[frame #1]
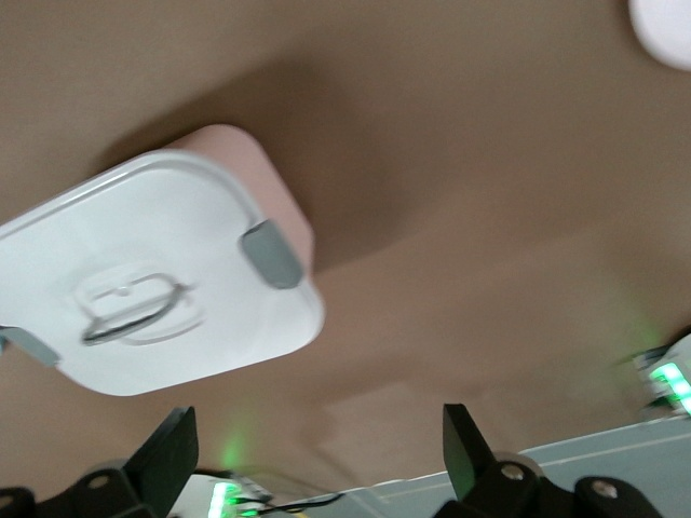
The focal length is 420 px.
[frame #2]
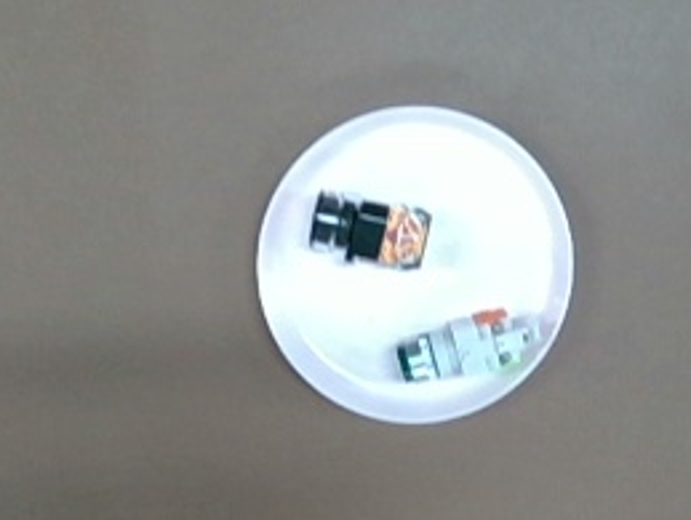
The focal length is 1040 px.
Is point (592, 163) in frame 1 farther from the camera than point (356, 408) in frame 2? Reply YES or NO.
NO.
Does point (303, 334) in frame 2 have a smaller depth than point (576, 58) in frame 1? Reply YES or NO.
NO.
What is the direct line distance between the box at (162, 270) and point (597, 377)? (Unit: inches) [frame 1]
Approximately 26.4 inches.
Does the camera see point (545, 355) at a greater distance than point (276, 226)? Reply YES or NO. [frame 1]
YES.
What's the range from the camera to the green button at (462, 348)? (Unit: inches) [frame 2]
Approximately 23.9 inches.
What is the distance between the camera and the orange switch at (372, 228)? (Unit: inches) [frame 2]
Approximately 24.1 inches.
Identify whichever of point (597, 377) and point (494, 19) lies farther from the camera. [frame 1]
Point (597, 377).
